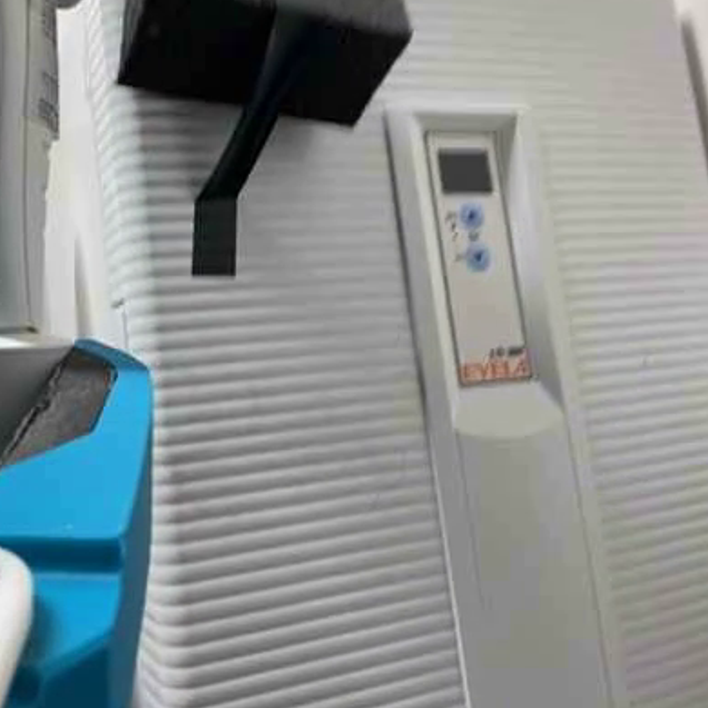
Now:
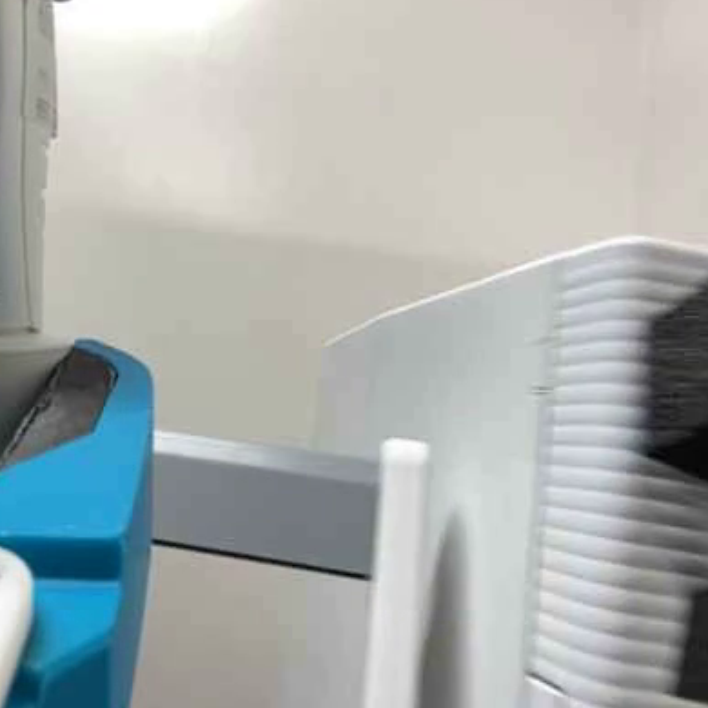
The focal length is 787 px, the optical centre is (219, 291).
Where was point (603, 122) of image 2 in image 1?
out of view
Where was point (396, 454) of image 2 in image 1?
hidden
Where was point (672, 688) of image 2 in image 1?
[190, 270]
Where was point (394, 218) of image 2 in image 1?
hidden
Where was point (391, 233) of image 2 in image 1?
hidden
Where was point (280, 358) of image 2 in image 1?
hidden
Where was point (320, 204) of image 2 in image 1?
hidden
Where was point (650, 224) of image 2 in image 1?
hidden
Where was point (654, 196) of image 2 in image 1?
hidden
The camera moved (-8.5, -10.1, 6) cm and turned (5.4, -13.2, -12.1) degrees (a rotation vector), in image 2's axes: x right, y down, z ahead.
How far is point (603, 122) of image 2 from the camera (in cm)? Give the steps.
Same point in image 1: out of view, so can't triangulate
Estimated depth ≈ 105.3 cm
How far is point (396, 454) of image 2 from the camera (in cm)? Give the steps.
Same point in image 1: hidden, so can't triangulate
Estimated depth ≈ 35.5 cm
